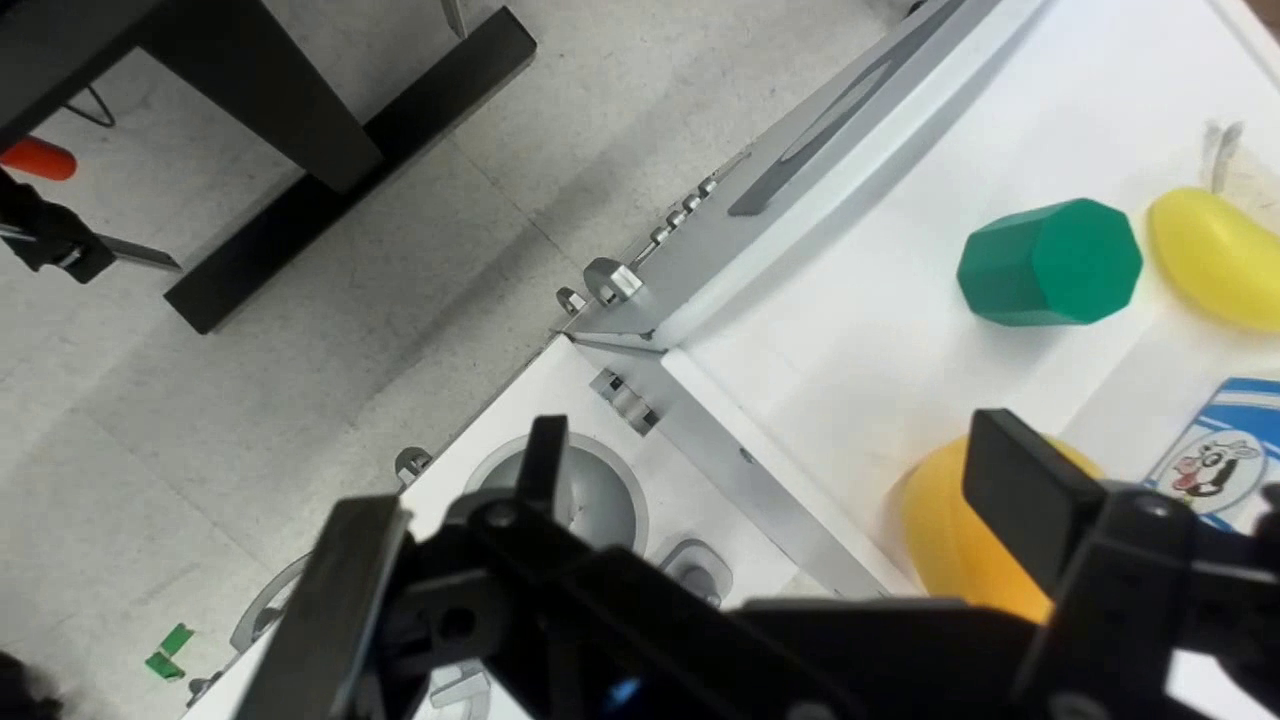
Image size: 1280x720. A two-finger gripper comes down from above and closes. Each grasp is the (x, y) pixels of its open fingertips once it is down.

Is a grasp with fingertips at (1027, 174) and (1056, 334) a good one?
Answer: Yes

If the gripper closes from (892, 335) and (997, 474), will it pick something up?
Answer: No

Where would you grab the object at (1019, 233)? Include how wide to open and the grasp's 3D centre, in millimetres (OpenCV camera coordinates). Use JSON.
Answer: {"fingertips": [[1016, 353], [1030, 176]], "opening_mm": 63, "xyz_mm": [138, -34, 264]}

